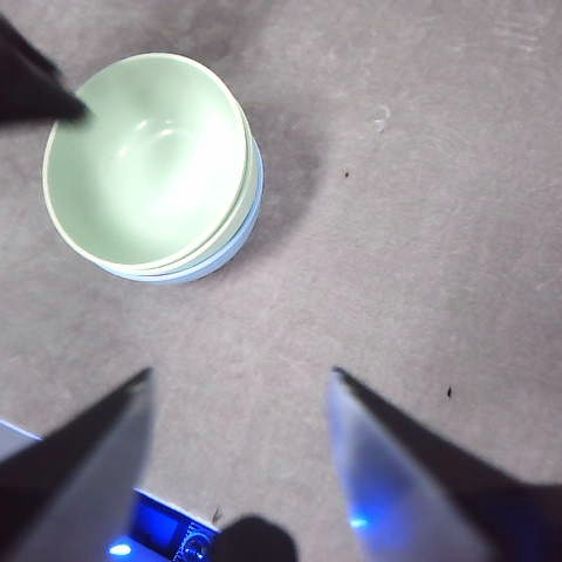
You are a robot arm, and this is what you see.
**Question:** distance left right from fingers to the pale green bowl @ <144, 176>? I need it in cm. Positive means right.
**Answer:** -7.2

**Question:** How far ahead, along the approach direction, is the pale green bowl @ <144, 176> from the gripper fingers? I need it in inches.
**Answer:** 10.8

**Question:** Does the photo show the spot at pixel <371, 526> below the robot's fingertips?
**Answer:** yes

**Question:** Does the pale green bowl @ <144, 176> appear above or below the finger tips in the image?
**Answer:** above

